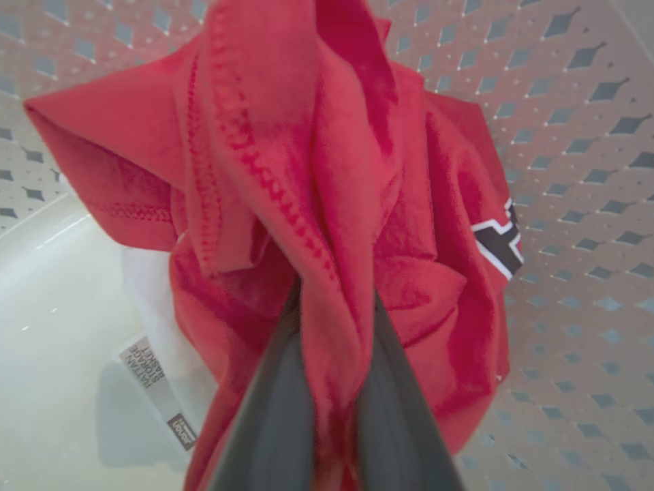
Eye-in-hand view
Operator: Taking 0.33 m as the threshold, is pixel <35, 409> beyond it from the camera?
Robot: no
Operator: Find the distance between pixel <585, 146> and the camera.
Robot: It's about 0.100 m away.
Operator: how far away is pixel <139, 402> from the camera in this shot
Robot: Estimated at 0.154 m.
